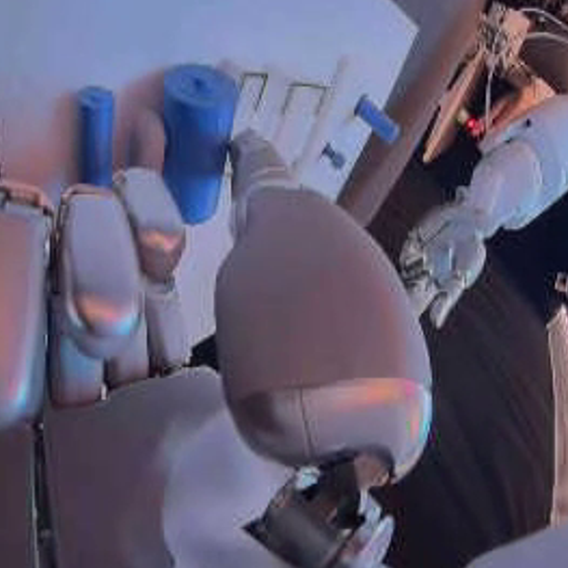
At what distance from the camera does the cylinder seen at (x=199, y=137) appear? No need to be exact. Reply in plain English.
The cylinder seen at (x=199, y=137) is at a depth of 11 cm.
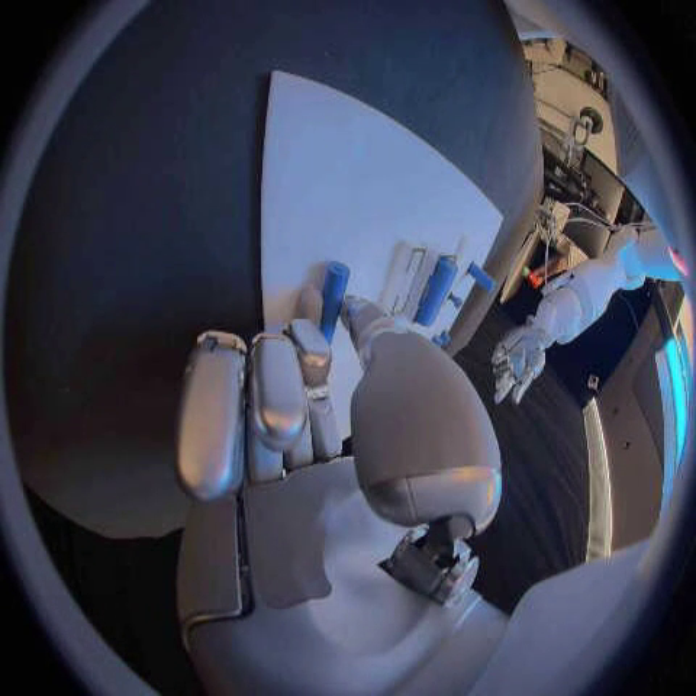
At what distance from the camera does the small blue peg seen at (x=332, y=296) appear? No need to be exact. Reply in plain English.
The small blue peg seen at (x=332, y=296) is at a depth of 12 cm.
